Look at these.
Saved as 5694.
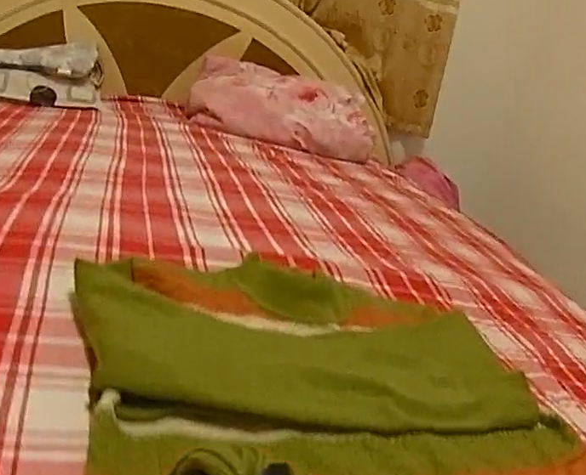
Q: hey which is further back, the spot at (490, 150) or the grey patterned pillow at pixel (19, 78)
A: That's the spot at (490, 150).
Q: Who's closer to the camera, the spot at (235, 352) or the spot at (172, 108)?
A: The spot at (235, 352) is in front.
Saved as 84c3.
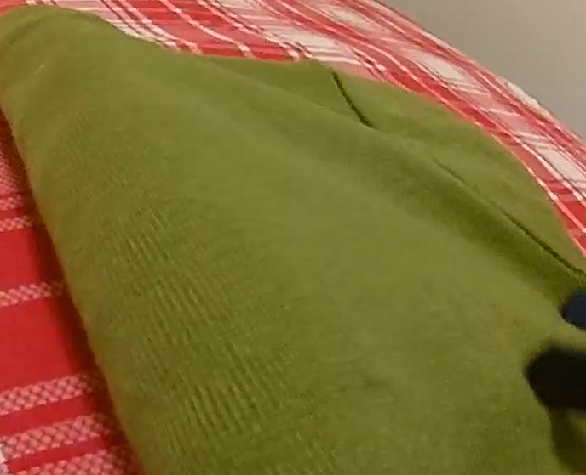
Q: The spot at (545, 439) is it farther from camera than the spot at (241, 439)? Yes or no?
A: Yes.
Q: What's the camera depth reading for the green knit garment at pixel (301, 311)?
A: About 4.2 inches from the camera.
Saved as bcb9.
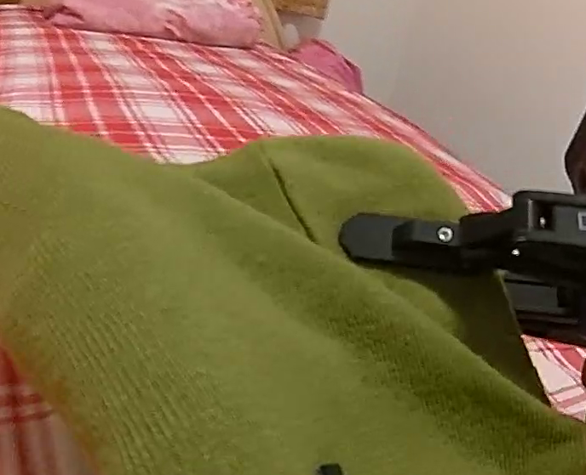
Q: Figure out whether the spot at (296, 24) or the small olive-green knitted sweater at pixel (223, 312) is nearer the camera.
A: The nearer one is the small olive-green knitted sweater at pixel (223, 312).
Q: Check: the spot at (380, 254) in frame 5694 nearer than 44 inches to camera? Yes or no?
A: Yes.
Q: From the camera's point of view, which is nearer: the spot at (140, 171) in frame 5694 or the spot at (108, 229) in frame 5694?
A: The nearer one is the spot at (108, 229) in frame 5694.
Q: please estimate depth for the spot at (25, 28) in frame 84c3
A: Looks like 8.1 inches.
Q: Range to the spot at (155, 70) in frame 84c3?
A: That's 6.9 inches.
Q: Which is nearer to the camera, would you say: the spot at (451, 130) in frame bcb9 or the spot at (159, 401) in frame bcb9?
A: the spot at (159, 401) in frame bcb9
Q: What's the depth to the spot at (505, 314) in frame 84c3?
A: Close to 5.9 inches.
